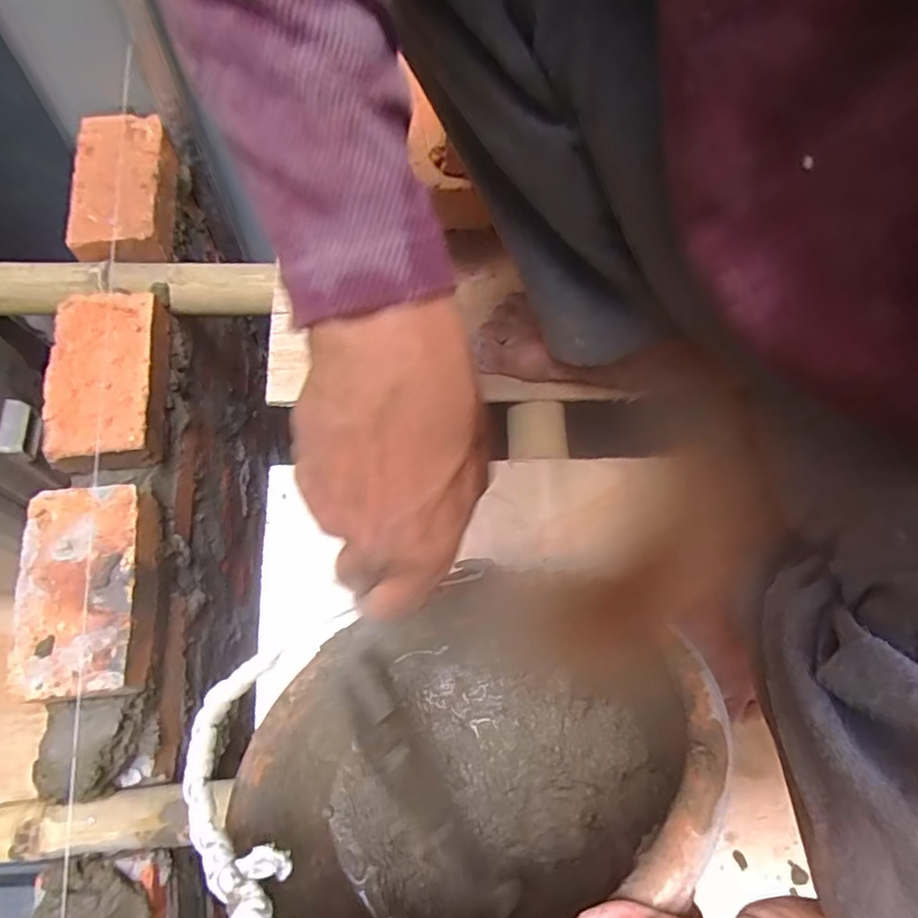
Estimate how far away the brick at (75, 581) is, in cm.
55.6
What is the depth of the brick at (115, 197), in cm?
66.6
